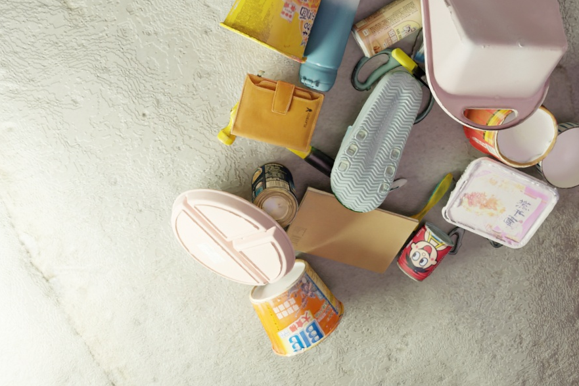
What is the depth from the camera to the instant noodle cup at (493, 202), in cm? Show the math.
Opposite edges: (456, 183), (543, 222)
Physical size across the view ≈ 16.9 cm
Apparent size = √((543 − 456)² + (222 − 183)²) = 95 px
Focal length ≈ 600 px
Depth = focal length × physical size ÷ apparent size = 600 × 16.9 ÷ 95 = 106.7 cm
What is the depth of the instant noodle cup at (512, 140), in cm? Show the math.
Opposite edges: (464, 134), (558, 129)
Physical size across the view ≈ 15.8 cm
Apparent size = √((558 − 464)² + (134 − 129)²) = 94 px
Depth = focal length × physical size ÷ apparent size = 600 × 15.8 ÷ 94 = 100.9 cm
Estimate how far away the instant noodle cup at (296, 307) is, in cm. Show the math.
Opposite edges: (258, 285), (303, 352)
Physical size across the view ≈ 14.3 cm
Apparent size = √((303 − 258)² + (352 − 285)²) = 81 px
Depth = focal length × physical size ÷ apparent size = 600 × 14.3 ÷ 81 = 105.9 cm
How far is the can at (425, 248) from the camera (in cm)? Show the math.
Opposite edges: (442, 230), (406, 274)
Physical size across the view ≈ 10.5 cm
Apparent size = √((442 − 406)² + (274 − 230)²) = 57 px
Depth = focal length × physical size ÷ apparent size = 600 × 10.5 ÷ 57 = 110.5 cm
